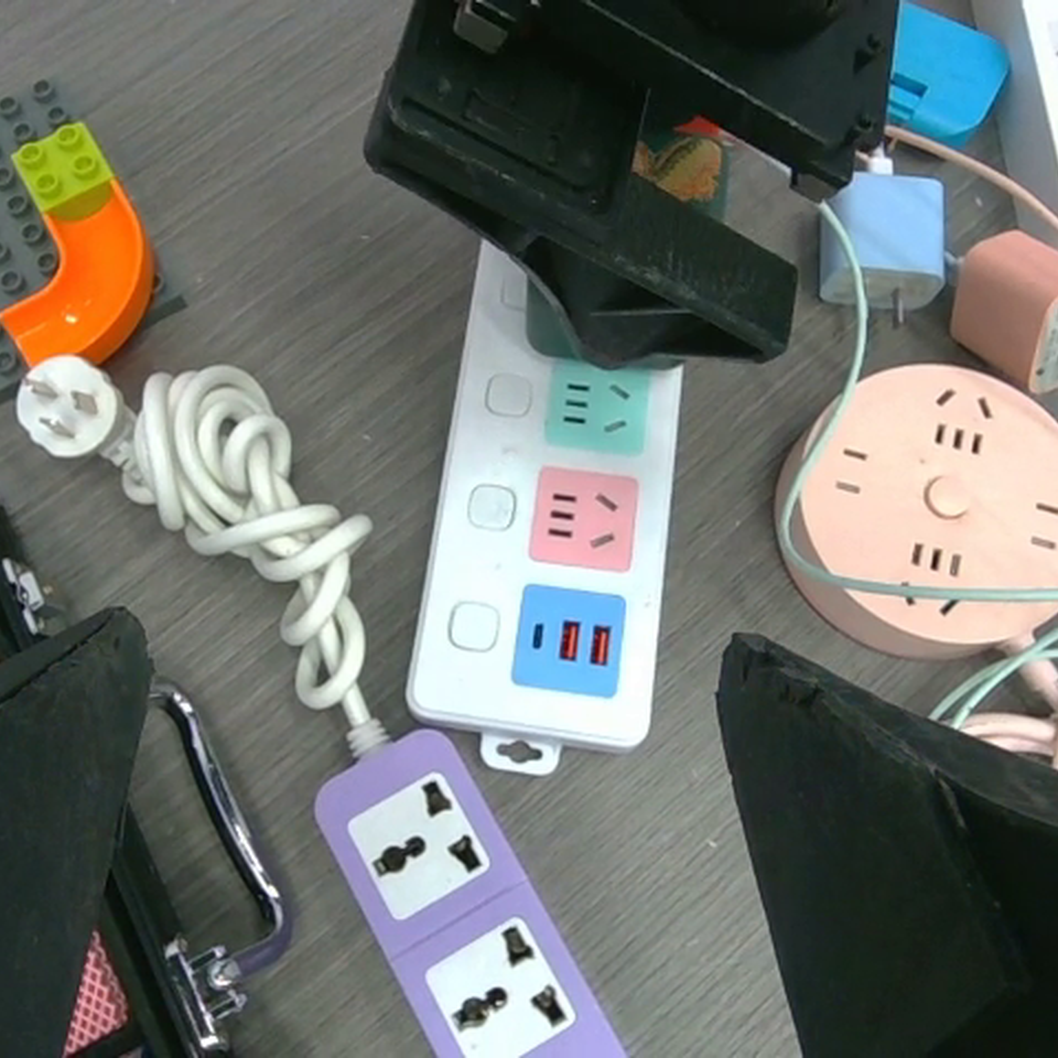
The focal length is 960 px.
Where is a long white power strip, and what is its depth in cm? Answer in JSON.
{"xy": [541, 596], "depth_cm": 31.4}
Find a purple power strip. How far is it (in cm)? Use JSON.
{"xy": [477, 942], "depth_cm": 28.4}
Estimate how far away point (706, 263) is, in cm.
20.3
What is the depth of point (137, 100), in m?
0.41
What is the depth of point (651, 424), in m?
0.33
